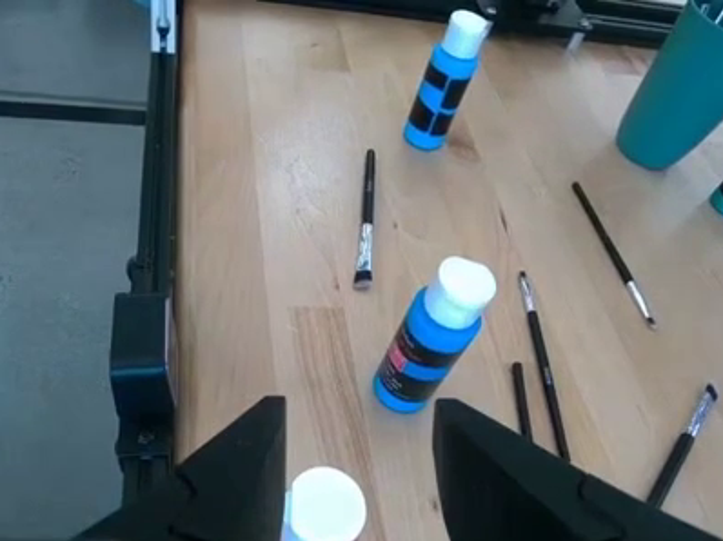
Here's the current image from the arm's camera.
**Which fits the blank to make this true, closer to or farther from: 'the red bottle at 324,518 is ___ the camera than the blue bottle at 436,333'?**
closer to

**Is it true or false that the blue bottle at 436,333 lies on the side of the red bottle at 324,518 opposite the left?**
true

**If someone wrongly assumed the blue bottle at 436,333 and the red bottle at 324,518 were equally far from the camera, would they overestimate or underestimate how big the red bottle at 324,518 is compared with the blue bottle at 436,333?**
overestimate

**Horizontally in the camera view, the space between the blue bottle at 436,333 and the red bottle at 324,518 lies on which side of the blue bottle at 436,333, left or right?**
left

